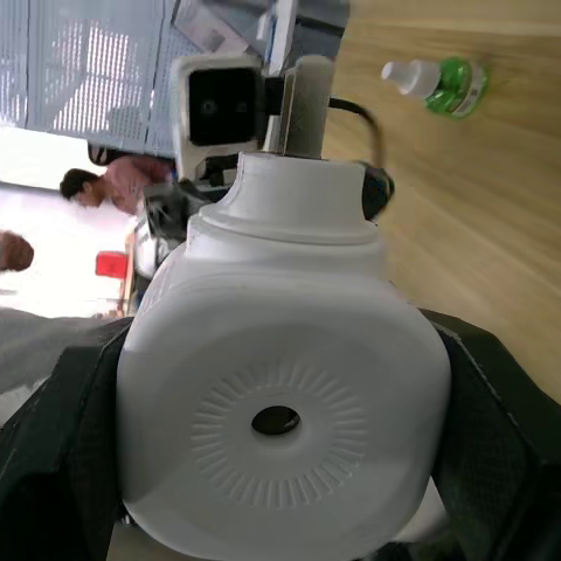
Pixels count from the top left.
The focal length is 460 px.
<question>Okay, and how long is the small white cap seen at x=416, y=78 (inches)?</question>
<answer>At full length, the small white cap seen at x=416, y=78 measures close to 1.9 in.</answer>
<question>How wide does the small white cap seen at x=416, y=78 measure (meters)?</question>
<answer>To grasp the small white cap seen at x=416, y=78, the gripper must open about 0.026 m.</answer>
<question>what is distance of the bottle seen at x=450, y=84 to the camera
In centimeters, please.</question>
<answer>Measured from the camera, the bottle seen at x=450, y=84 is 36.9 cm away.</answer>
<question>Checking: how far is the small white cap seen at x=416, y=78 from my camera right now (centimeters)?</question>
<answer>Looking through the camera, the small white cap seen at x=416, y=78 is about 36.5 cm away.</answer>
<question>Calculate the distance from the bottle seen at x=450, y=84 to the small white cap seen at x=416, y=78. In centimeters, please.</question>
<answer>As the crow flies, the bottle seen at x=450, y=84 to the small white cap seen at x=416, y=78 is 3.0 cm.</answer>
